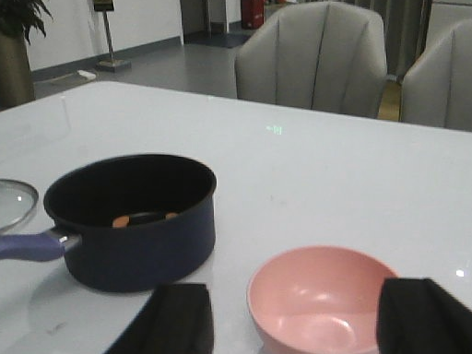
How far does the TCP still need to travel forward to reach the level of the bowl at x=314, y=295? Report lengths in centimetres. 26.9 cm
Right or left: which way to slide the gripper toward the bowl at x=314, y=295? right
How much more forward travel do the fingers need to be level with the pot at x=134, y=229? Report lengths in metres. 0.273 m
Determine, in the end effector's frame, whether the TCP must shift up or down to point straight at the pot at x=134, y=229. down
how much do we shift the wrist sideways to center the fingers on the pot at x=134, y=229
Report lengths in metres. left: 0.140 m
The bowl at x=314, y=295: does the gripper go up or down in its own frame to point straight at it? down
